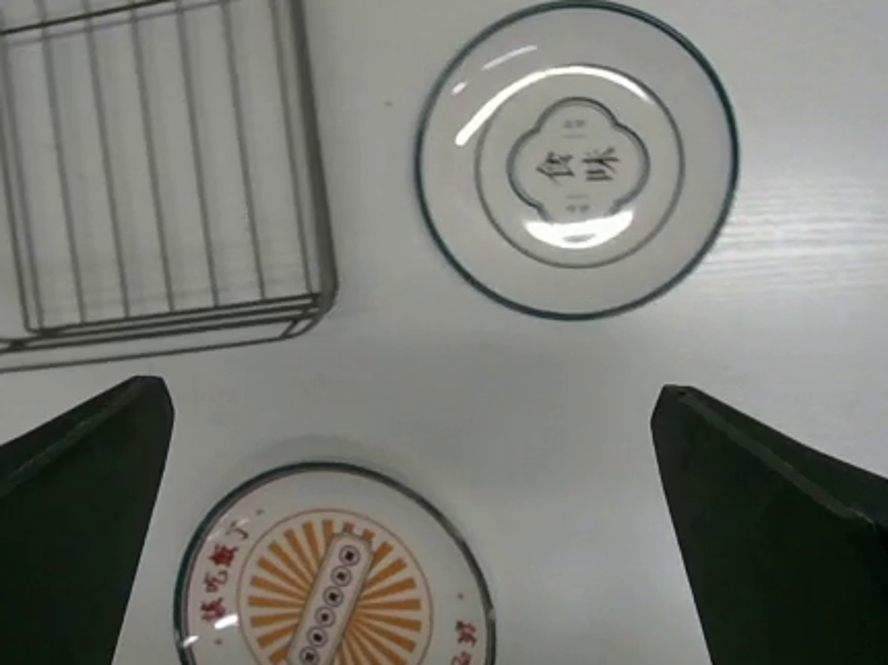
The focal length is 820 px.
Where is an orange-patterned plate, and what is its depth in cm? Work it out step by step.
Pixel: (337, 632)
Opposite edges: (176, 615), (492, 615)
Size in pixels = 492 - 176 = 316 px
Physical size ≈ 19.8 cm
Depth = focal length × physical size / size in pixels = 820 × 19.8 / 316 = 51.4 cm
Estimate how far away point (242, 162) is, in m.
0.502
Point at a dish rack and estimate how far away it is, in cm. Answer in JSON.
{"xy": [96, 174], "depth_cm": 52.0}
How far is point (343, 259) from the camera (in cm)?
49.4
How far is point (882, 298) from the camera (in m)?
0.443
